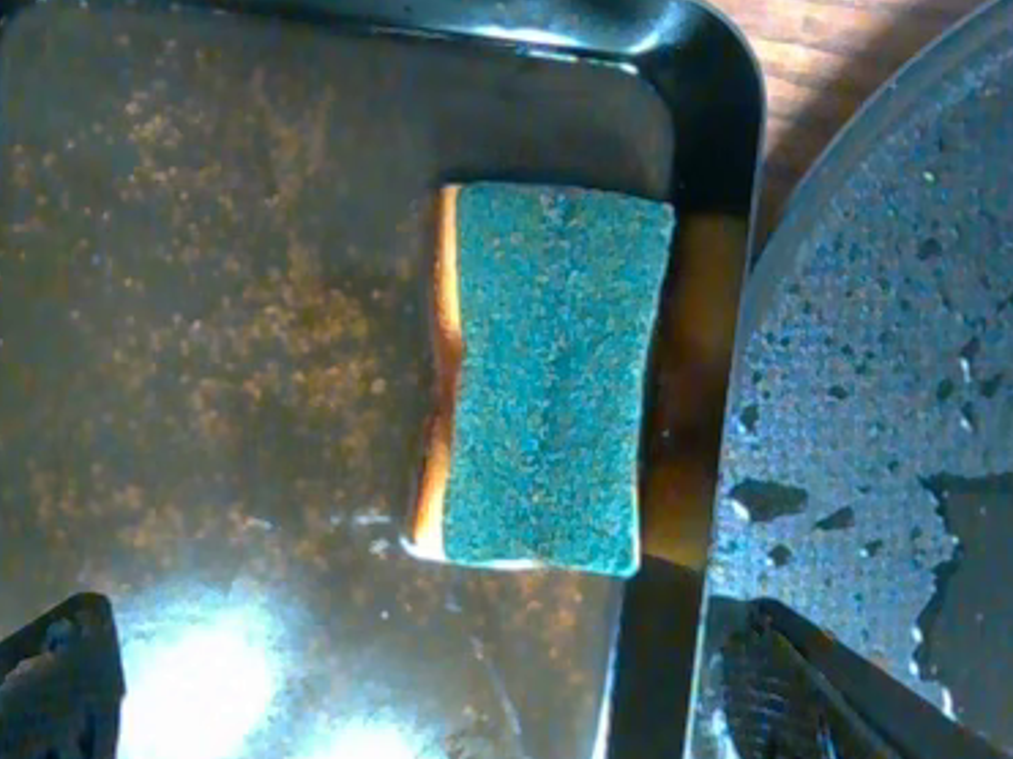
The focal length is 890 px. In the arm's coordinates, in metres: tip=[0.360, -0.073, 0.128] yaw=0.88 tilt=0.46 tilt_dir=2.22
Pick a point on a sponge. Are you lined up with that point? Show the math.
Sponge: at (547, 249)
Where the gripper would land: (362, 460)
Error right in the picture ≈ 0.039 m
Error up in the picture ≈ 0.052 m
Picture right, in the arm's axes = (cos(yaw), sin(yaw)) = (cos(0.88), sin(0.88)) = (0.637, 0.771)
Picture up, in the arm's axes = (-sin(yaw), cos(yaw)) = (-0.771, 0.637)
Move = error right · picture right + error up · picture up = 0.039 · (0.637, 0.771) + 0.052 · (-0.771, 0.637) = (-0.015, 0.063) m
Target = tip + move = (0.360, -0.073) + (-0.015, 0.063) = (0.345, -0.010) m
Distance to move = √((-0.015)² + 0.063²) = 0.065 m
Lined up (within 0.02 m)? 0.065 ≥ 0.02, so no
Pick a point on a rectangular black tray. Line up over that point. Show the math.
Rectangular black tray: at (189, 99)
Where the gripper would land: (362, 460)
Error right in the picture ≈ -0.045 m
Error up in the picture ≈ 0.090 m
Picture right, in the arm's axes = (cos(yaw), sin(yaw)) = (cos(0.88), sin(0.88)) = (0.637, 0.771)
Picture up, in the arm's axes = (-sin(yaw), cos(yaw)) = (-0.771, 0.637)
Move = error right · picture right + error up · picture up = -0.045 · (0.637, 0.771) + 0.090 · (-0.771, 0.637) = (-0.098, 0.023) m
Target = tip + move = (0.360, -0.073) + (-0.098, 0.023) = (0.262, -0.050) m
Distance to move = √((-0.098)² + 0.023²) = 0.101 m
Already lined up (within 0.02 m)? 0.101 ≥ 0.02, so no
